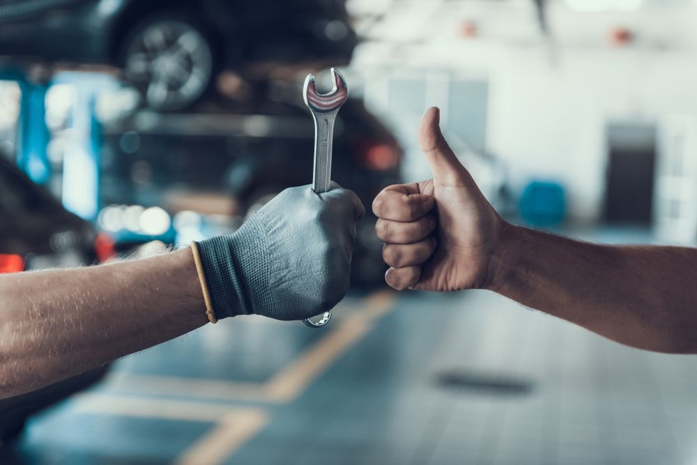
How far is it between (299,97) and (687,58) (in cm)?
1043

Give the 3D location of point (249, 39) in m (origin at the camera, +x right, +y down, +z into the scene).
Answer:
(-0.74, -1.45, 6.00)

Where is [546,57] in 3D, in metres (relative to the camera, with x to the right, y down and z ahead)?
(3.96, -3.51, 16.05)

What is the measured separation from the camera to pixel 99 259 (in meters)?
3.65

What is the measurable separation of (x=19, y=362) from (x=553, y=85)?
1579 cm

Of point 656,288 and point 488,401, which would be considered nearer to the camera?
point 656,288

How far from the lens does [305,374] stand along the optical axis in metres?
4.64

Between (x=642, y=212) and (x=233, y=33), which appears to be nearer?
(x=233, y=33)

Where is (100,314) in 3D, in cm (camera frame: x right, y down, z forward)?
(-41, 13, 131)

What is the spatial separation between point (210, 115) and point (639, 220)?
11.5m

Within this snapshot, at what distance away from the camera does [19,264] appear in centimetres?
303

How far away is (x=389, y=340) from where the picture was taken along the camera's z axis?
5527mm

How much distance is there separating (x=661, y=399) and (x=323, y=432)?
1.91 meters

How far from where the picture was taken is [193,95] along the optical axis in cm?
588

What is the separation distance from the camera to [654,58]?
49.5 feet

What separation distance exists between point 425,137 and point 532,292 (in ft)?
1.33

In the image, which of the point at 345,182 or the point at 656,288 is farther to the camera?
the point at 345,182

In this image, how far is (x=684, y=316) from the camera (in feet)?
5.72

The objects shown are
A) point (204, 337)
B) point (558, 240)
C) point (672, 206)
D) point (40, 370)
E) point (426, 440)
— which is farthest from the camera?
point (672, 206)

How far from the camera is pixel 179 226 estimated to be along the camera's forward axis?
7.20 meters

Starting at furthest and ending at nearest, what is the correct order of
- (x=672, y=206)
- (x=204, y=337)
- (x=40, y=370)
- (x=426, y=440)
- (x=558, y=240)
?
(x=672, y=206)
(x=204, y=337)
(x=426, y=440)
(x=558, y=240)
(x=40, y=370)

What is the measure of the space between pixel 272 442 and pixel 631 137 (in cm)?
1421

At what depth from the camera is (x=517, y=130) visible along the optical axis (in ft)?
53.3
